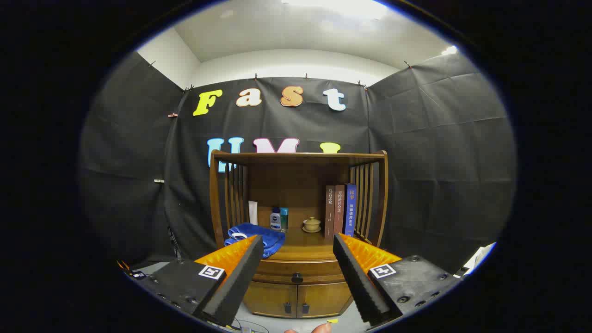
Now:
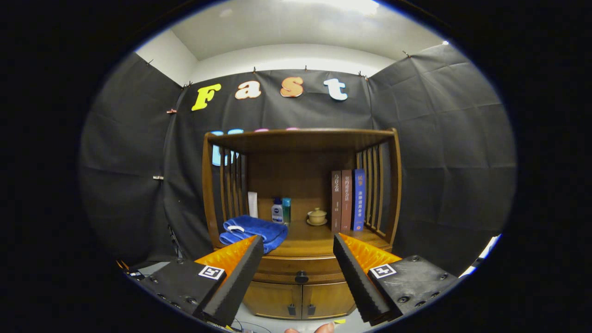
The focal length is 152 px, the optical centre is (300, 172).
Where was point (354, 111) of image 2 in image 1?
[351, 122]
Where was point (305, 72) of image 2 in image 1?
[305, 81]
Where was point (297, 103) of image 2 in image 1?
[296, 113]
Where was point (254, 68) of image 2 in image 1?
[255, 75]
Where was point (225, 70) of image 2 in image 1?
[226, 74]
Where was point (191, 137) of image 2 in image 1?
[192, 142]
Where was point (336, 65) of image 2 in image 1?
[337, 73]
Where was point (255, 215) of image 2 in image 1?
[255, 222]
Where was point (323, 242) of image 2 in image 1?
[317, 248]
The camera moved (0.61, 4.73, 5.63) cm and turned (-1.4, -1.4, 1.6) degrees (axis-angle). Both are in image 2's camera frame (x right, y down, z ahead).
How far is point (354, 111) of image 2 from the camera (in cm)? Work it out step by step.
Same point in image 1: (351, 122)
Lens distortion: too large to triangulate
Depth by eye ≈ 112.7 cm
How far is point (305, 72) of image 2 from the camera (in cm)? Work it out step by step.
Same point in image 1: (305, 81)
Lens distortion: too large to triangulate
Depth by eye ≈ 117.7 cm
